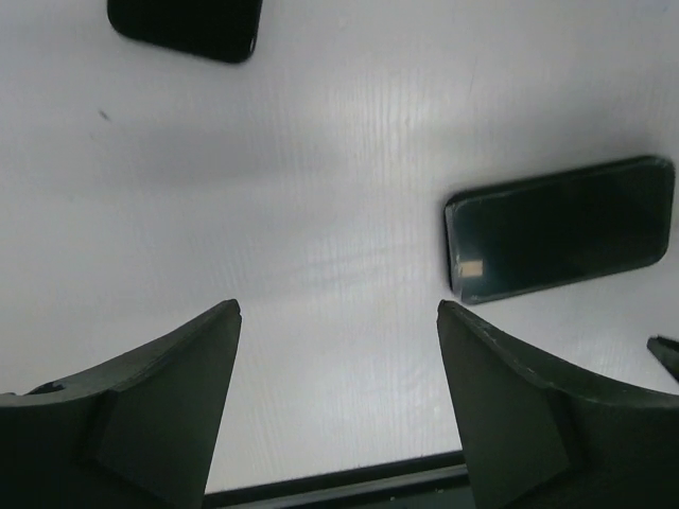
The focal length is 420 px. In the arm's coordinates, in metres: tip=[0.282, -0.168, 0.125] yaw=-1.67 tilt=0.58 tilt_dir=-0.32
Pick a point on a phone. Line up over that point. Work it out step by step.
Phone: at (569, 227)
Where the gripper would land: (314, 233)
Gap right in the image ≈ 0.162 m
Gap up in the image ≈ 0.001 m
Image right, in the arm's axes = (cos(yaw), sin(yaw)) = (cos(-1.67), sin(-1.67)) = (-0.099, -0.995)
Image up, in the arm's axes = (-sin(yaw), cos(yaw)) = (0.995, -0.099)
Move = gap right · image right + gap up · image up = 0.162 · (-0.099, -0.995) + 0.001 · (0.995, -0.099) = (-0.015, -0.161) m
Goal = tip + move = (0.282, -0.168) + (-0.015, -0.161) = (0.267, -0.329) m
Distance to move = √((-0.015)² + (-0.161)²) = 0.162 m
Lined up before moving (within 0.02 m)? 0.162 ≥ 0.02, so no
